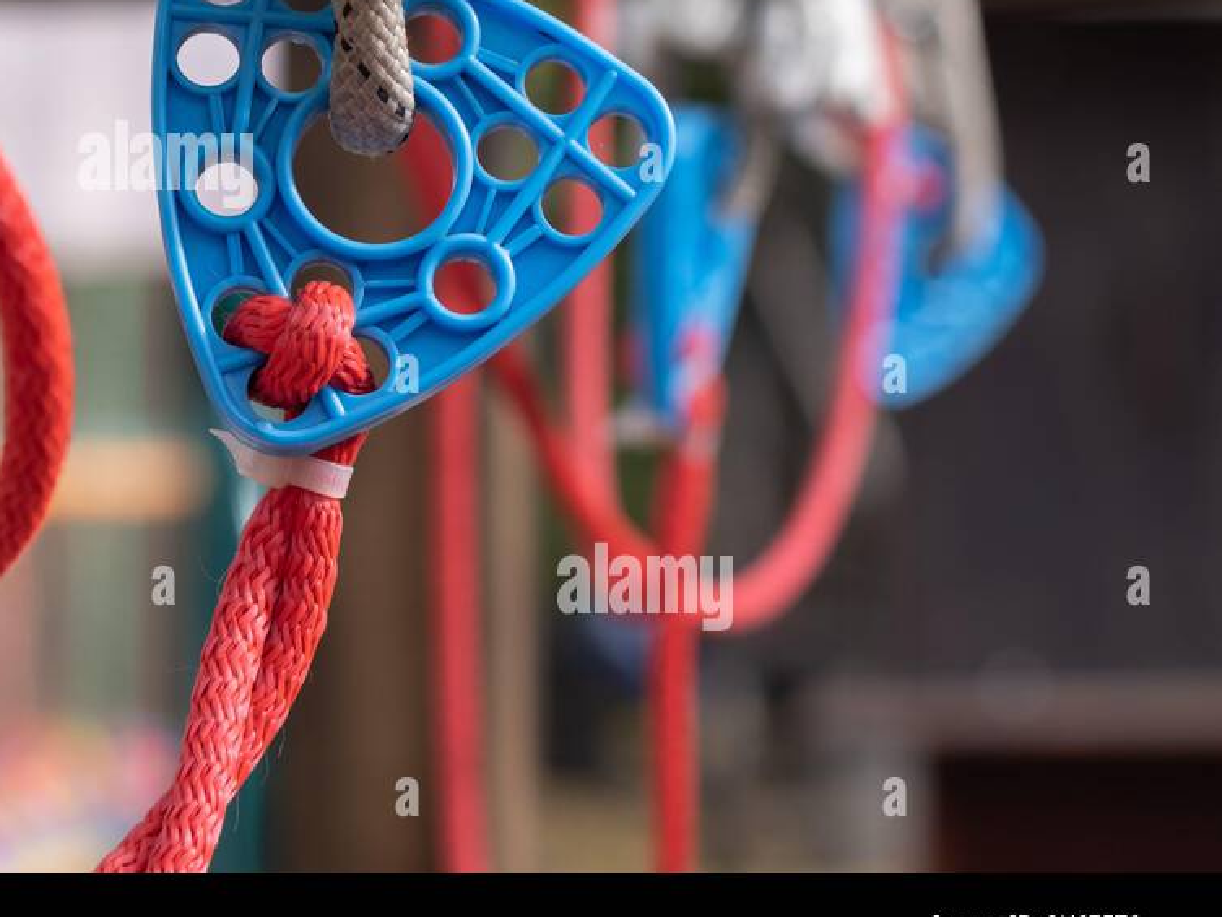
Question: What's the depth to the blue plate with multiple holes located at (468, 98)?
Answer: Somewhere near 0.723 m.

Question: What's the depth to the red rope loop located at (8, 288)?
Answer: Somewhere near 0.651 m.

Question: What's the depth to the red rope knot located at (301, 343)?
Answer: Somewhere near 0.696 m.

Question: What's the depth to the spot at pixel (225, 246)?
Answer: Somewhere near 0.731 m.

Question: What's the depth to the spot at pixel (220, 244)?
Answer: Somewhere near 0.731 m.

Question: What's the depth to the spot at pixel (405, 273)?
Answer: Somewhere near 0.718 m.

